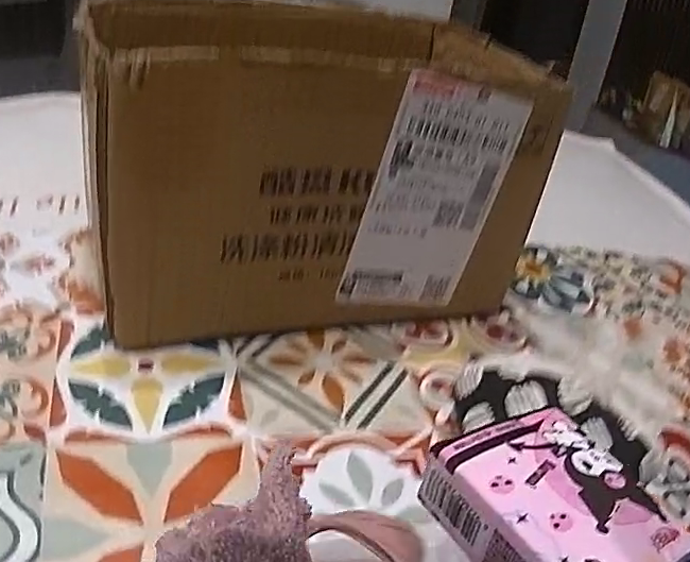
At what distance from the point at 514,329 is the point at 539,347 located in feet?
0.063

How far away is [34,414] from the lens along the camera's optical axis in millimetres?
264

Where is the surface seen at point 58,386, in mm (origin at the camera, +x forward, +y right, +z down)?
(282, -133, 46)

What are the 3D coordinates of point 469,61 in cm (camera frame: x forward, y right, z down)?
(39.4, 8.0, -14.1)

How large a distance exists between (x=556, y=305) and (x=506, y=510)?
289mm

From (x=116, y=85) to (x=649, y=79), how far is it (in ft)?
9.134

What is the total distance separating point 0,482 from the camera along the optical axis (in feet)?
0.757

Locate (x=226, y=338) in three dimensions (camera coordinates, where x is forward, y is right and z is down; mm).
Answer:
(332, -61, 29)

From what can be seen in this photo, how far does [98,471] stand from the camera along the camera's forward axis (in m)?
0.247

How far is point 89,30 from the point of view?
0.271 meters

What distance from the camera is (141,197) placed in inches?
10.33

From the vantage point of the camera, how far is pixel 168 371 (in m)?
0.304

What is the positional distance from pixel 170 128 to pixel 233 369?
4.88 inches

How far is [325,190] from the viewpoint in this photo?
0.296 m

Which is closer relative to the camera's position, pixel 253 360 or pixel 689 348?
pixel 253 360

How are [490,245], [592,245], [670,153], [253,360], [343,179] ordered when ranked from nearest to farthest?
[343,179] → [253,360] → [490,245] → [592,245] → [670,153]

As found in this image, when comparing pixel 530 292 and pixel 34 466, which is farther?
pixel 530 292

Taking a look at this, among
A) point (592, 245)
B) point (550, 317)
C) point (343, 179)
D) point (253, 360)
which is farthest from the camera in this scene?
point (592, 245)

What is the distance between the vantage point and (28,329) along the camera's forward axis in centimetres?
31.2

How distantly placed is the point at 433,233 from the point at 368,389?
87mm

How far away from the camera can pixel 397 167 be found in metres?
0.304

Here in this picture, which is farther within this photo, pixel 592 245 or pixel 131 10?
pixel 592 245

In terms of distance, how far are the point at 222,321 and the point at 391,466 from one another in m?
0.109
